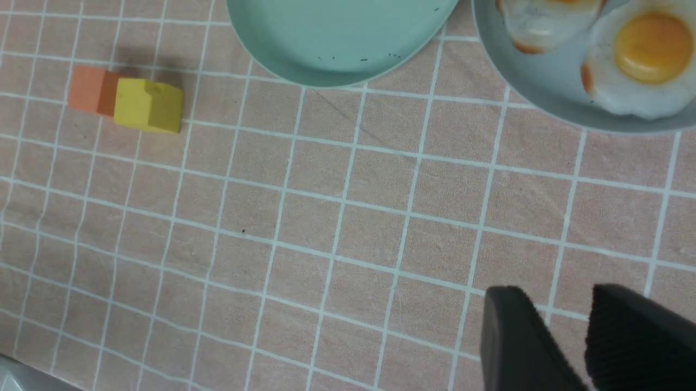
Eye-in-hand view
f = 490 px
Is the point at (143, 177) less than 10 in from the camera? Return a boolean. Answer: false
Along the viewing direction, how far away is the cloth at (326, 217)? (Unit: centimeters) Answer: 35 cm
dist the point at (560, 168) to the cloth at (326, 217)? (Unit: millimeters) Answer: 157 mm
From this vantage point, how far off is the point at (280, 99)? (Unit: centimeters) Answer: 37 cm
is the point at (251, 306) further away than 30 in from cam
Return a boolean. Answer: false
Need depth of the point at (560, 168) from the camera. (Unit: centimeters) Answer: 30 cm
